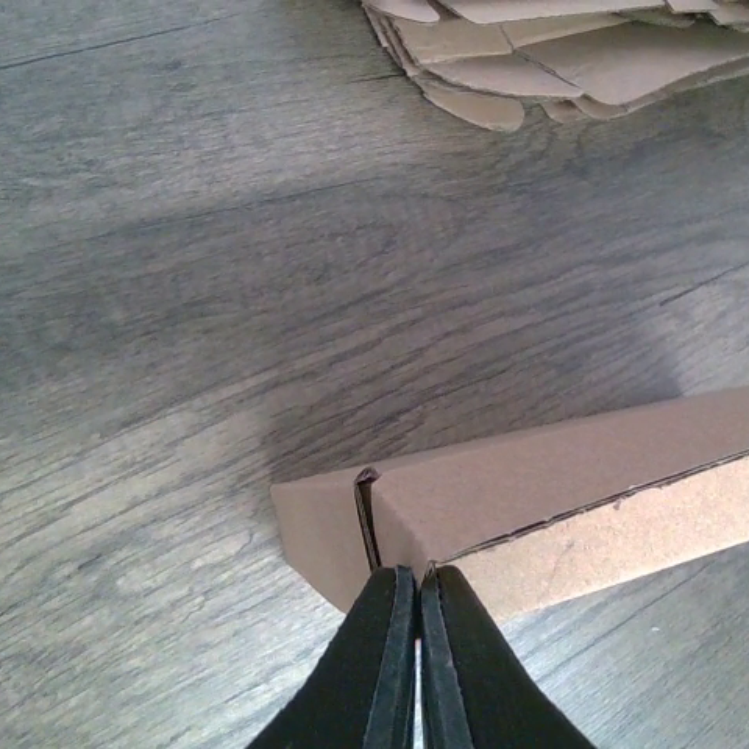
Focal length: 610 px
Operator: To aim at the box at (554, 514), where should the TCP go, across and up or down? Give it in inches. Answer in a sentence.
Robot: Adjust 1.0 in to the right and 0.2 in up.
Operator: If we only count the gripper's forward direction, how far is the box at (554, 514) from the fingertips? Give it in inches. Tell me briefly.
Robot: Around 0.6 in forward.
